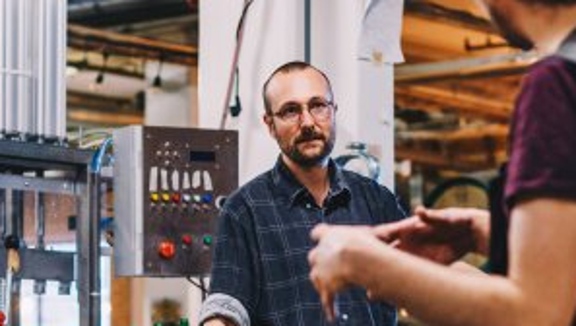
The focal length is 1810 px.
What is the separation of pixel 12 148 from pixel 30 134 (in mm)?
146

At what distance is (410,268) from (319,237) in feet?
0.53

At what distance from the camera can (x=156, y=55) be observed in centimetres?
1441

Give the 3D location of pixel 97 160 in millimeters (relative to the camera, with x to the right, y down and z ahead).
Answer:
(-653, -10, 6249)

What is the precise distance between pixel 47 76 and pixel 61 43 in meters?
0.17

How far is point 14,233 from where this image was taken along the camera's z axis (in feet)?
19.8

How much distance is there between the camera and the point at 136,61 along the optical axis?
618 inches

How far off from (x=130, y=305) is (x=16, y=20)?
1194 centimetres

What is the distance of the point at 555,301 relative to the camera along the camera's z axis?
6.53ft

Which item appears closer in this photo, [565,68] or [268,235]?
[565,68]

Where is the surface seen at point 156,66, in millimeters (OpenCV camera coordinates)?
(-1169, -850, 16127)

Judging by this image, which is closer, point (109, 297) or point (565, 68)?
point (565, 68)

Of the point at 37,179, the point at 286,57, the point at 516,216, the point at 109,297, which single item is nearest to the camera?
the point at 516,216

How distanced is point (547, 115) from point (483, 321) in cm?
24

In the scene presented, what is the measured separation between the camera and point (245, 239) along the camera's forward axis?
4.59 meters

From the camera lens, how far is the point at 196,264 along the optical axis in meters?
6.36

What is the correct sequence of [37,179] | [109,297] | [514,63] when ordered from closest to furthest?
[37,179]
[514,63]
[109,297]

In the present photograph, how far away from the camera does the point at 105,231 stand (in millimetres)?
6681

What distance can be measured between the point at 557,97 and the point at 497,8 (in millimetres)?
196

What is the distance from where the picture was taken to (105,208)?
782cm

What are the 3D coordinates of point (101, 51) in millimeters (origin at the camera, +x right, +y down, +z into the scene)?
(-1442, -863, 14100)

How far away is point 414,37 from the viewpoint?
14.7m

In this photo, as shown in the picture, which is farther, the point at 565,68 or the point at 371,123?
the point at 371,123
